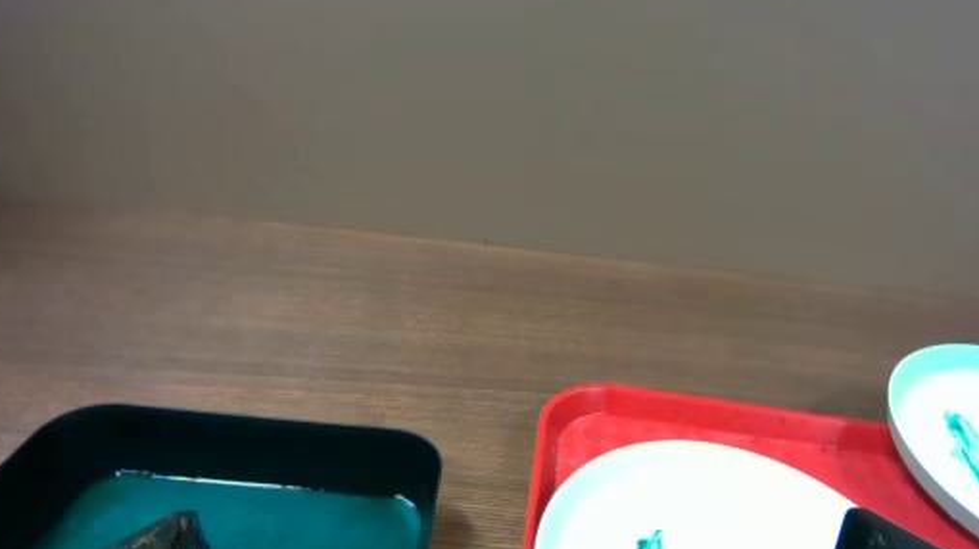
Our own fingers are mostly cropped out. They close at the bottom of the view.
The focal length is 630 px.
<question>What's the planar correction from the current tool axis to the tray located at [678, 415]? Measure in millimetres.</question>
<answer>Move 98 millimetres right and 155 millimetres down.</answer>
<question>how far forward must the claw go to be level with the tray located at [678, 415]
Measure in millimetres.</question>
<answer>261 millimetres more.</answer>
